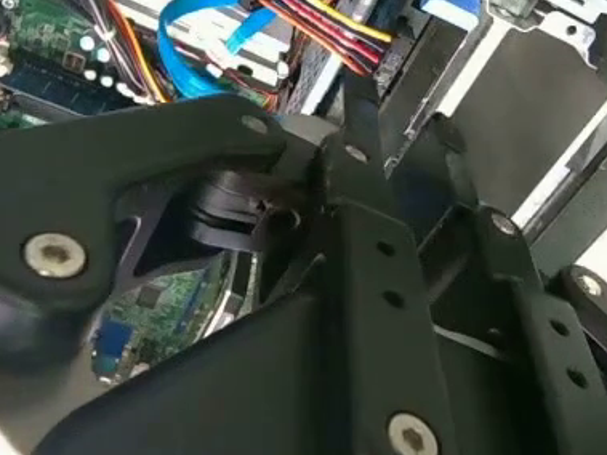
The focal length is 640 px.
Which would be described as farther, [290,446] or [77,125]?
[77,125]

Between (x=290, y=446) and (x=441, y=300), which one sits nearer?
(x=290, y=446)

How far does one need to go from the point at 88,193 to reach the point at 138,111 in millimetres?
25

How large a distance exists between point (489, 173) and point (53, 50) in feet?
0.785

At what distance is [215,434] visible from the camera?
0.069 metres

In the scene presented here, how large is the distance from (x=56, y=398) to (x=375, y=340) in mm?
36

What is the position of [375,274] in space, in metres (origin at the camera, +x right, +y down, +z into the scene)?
(0.010, 0.006, 0.088)

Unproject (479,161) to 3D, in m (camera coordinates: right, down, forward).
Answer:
(0.086, -0.032, 0.302)

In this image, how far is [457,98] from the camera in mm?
198

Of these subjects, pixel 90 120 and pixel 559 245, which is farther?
pixel 559 245

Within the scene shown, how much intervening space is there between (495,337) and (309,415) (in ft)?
0.137

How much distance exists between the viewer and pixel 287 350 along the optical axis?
0.081 meters

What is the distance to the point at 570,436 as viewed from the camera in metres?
0.077

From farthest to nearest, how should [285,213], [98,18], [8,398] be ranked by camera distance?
[98,18] → [285,213] → [8,398]

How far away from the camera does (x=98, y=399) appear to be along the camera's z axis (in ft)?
0.223

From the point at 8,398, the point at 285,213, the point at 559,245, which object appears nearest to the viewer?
the point at 8,398

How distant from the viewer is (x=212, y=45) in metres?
0.290

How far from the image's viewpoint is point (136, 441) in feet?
0.213

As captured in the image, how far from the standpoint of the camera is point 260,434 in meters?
0.070

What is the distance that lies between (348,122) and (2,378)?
3.28 inches

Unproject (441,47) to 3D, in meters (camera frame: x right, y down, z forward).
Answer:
(0.042, -0.056, 0.189)

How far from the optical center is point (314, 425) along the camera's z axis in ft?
0.241

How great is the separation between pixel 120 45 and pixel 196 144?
20.3cm
